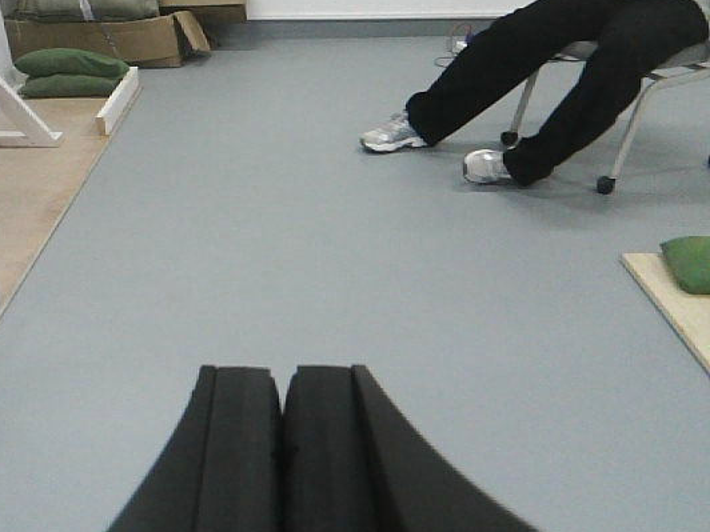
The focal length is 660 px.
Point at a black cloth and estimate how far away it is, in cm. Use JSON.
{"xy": [639, 32], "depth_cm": 185.0}
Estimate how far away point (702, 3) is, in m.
1.881
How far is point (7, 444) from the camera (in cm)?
127.8
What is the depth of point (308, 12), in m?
3.780
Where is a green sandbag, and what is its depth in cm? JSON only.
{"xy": [40, 63], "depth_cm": 290.4}
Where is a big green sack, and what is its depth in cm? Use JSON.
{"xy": [685, 254], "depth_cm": 171.3}
